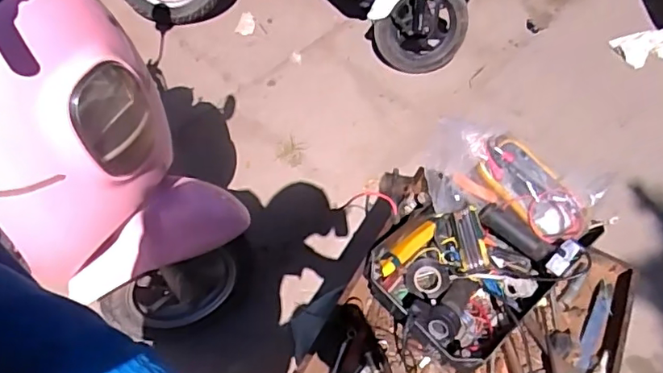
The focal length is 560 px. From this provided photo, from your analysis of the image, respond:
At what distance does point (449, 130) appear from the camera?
85.8cm

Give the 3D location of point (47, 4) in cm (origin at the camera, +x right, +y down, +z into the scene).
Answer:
(-49.1, -31.4, 95.4)

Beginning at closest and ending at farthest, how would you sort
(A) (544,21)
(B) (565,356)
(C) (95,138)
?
(B) (565,356)
(C) (95,138)
(A) (544,21)

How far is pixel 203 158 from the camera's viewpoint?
5.704 feet

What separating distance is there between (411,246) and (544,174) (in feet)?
0.74

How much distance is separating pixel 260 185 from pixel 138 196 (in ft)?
2.24

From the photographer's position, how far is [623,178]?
1848 millimetres

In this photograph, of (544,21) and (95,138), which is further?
(544,21)

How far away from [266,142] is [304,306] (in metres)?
0.58

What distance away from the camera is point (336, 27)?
7.039 ft

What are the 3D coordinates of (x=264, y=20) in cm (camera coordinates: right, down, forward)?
(-25.6, -63.1, 211.1)

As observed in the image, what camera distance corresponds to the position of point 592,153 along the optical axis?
1.92 m

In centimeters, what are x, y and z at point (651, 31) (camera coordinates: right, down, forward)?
(131.9, -64.2, 231.4)

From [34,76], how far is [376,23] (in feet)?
4.67

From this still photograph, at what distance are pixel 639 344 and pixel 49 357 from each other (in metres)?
1.60

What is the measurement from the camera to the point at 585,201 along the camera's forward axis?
32.15 inches

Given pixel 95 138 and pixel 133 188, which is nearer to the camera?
pixel 95 138

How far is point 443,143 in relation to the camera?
856 mm

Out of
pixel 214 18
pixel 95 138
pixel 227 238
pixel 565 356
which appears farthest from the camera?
pixel 214 18

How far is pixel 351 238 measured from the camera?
1.67m

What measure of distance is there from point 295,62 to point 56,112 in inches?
50.31

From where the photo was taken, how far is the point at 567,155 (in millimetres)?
1923

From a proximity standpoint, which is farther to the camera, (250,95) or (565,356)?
(250,95)
